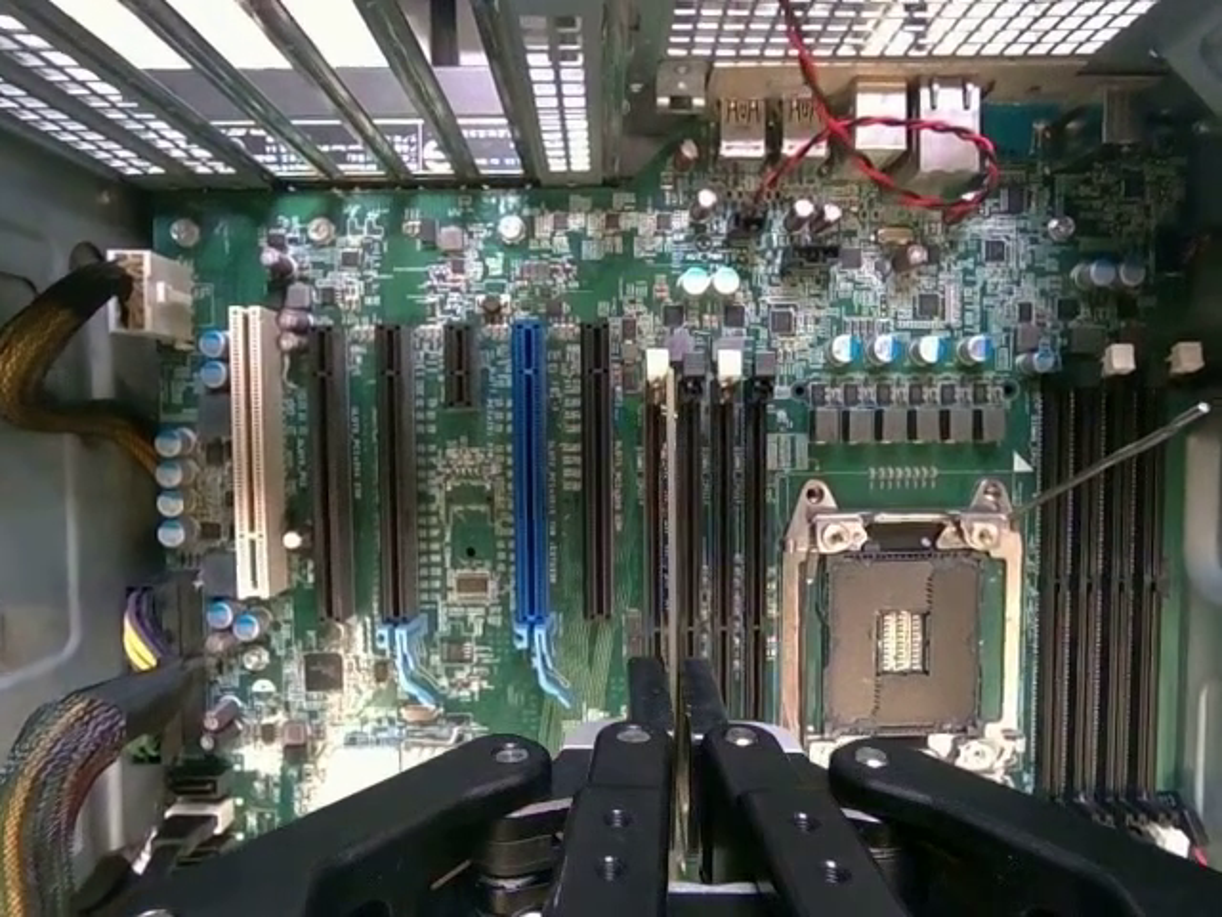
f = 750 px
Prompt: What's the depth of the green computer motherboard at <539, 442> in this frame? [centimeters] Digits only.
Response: 22.6

